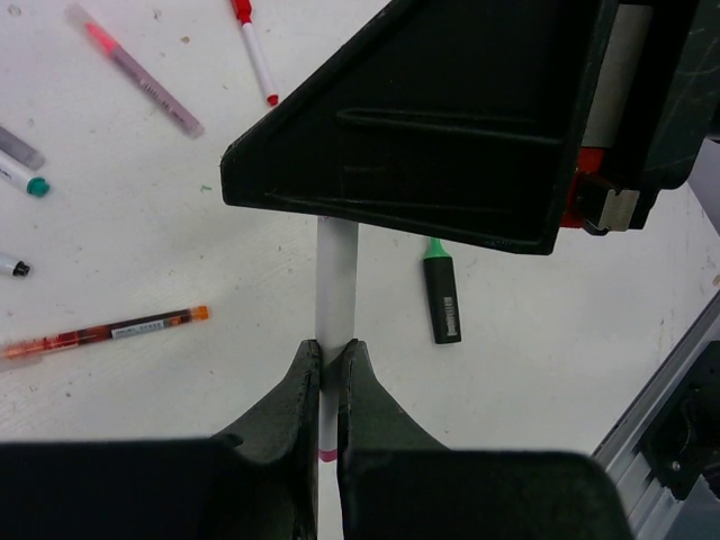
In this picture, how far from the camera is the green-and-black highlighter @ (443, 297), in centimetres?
I'd say 36.9 cm.
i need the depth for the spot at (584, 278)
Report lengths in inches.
It's roughly 18.4 in from the lens.
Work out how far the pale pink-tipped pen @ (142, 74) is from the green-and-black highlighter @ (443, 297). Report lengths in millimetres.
The distance is about 284 mm.
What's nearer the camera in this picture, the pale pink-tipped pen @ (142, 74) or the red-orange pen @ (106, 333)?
The red-orange pen, by the look of it.
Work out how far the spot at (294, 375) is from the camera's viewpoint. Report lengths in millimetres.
About 109 mm from the camera.
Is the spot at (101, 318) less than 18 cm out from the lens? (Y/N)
N
